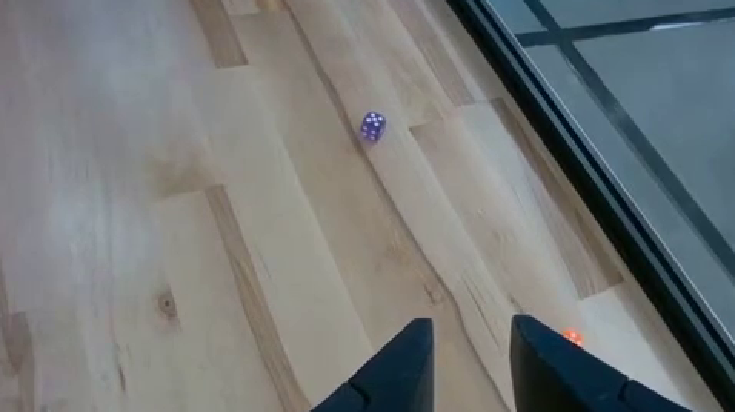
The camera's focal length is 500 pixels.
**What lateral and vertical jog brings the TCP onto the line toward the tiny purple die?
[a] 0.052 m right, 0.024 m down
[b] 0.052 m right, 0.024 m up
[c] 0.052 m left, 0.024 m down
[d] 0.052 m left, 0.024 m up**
[d] 0.052 m left, 0.024 m up

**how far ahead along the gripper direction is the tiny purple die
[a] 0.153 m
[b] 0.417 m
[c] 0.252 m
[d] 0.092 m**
[c] 0.252 m

